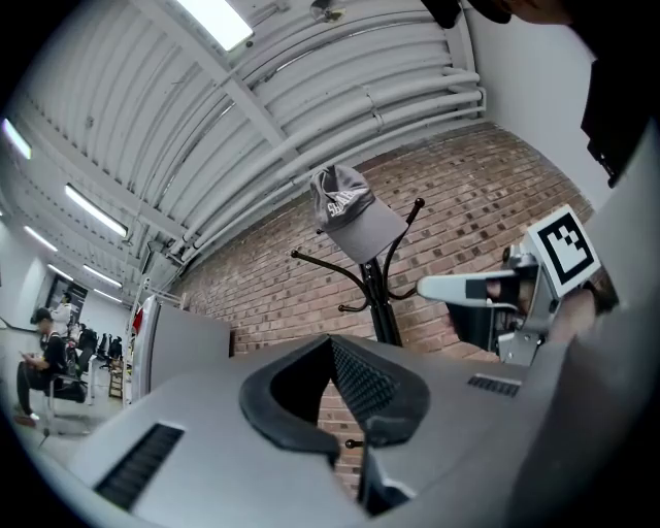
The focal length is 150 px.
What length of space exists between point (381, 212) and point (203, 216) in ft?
6.057

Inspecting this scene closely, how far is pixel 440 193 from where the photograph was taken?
2.444 ft

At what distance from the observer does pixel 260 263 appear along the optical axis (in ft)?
3.850

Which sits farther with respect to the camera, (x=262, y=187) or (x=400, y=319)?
(x=262, y=187)

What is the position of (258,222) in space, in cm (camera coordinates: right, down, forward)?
(-75.5, -42.8, 152.5)

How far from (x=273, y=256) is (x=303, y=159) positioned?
0.795m

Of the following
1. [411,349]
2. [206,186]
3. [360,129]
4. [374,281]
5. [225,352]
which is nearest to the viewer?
[374,281]

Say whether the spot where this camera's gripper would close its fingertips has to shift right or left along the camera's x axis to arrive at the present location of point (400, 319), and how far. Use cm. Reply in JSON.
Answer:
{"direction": "right", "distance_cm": 28.4}

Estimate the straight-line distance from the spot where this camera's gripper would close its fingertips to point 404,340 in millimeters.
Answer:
584

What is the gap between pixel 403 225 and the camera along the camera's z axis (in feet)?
0.806

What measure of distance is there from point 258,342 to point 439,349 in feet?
3.118

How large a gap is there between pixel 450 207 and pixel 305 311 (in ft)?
3.146

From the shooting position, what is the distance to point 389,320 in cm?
32.7

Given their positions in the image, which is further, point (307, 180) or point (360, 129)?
point (307, 180)

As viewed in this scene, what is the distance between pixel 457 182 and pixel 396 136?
66.5 cm

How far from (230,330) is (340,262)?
0.977 metres

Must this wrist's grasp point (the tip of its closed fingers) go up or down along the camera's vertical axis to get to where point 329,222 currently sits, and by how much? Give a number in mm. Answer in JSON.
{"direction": "up", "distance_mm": 128}

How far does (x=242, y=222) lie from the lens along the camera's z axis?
1563mm

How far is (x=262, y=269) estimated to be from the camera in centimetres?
113.1

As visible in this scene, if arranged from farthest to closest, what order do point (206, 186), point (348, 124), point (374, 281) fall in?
point (206, 186) → point (348, 124) → point (374, 281)

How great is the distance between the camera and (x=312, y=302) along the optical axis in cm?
81.1

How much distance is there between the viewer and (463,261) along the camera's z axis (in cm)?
56.4

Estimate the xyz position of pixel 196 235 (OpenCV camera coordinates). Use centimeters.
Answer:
(-172.5, -35.2, 163.3)

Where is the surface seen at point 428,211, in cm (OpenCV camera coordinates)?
(53.0, -27.5, 73.7)

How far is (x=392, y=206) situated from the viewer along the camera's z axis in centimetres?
85.7

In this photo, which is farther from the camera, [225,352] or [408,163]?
[408,163]

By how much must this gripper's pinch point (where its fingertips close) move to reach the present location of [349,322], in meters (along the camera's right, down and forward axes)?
(0.078, 0.219, 0.573)
